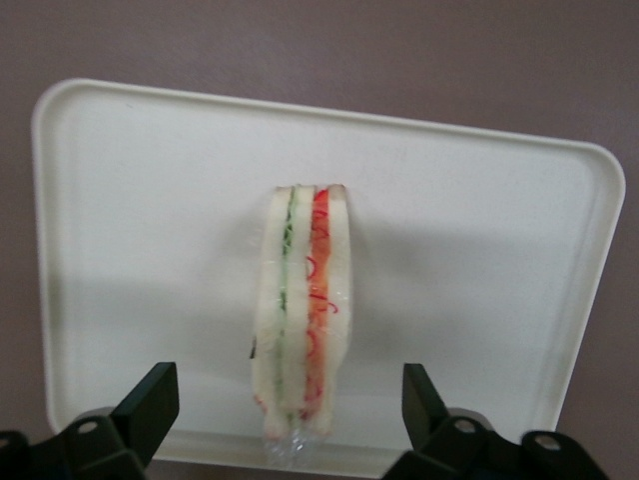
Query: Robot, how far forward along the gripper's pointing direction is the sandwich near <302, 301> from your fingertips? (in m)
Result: Approximately 0.043 m.
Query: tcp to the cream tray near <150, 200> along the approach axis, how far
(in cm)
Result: It's 10.4 cm.
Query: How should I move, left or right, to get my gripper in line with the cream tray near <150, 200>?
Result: Left, judging by the image.
